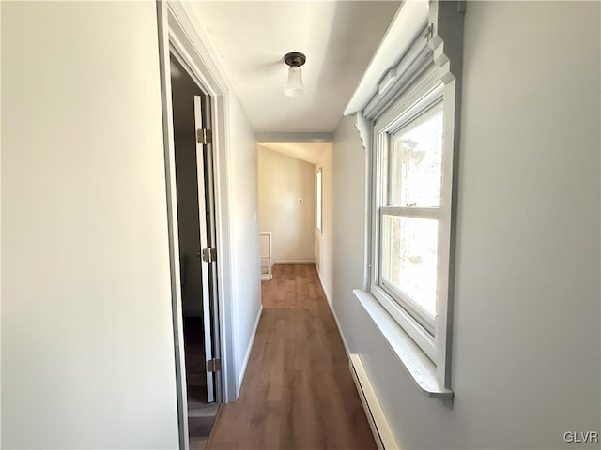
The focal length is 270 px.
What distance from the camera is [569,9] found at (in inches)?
18.9

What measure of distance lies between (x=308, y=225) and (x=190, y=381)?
435cm

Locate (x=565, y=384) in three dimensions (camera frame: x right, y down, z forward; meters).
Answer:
(0.48, 0.29, 0.49)

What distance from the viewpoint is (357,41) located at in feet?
4.27

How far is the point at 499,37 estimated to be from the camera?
2.12ft

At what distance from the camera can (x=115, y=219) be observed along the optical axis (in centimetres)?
62

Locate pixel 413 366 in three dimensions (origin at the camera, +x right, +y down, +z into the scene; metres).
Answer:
(0.43, 0.53, 1.01)

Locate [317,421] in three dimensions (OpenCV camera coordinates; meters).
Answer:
(0.11, 1.26, 1.72)

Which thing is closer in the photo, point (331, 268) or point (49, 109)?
point (49, 109)

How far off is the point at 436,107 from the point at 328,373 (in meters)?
2.04

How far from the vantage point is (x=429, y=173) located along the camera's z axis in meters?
1.19

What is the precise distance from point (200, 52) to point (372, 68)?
77 cm

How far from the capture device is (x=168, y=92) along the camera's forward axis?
34.7 inches

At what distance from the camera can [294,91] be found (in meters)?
1.47

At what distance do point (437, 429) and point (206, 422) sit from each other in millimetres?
1443

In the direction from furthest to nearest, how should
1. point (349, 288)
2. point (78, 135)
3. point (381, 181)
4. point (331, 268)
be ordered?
point (331, 268), point (349, 288), point (381, 181), point (78, 135)

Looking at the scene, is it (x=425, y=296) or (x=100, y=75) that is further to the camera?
(x=425, y=296)

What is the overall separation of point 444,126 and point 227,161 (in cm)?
130

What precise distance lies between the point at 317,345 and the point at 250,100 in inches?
89.9

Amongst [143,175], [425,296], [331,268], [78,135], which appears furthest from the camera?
[331,268]

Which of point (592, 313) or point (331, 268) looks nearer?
point (592, 313)

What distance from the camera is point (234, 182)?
1918 mm

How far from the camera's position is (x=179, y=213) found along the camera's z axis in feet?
10.5
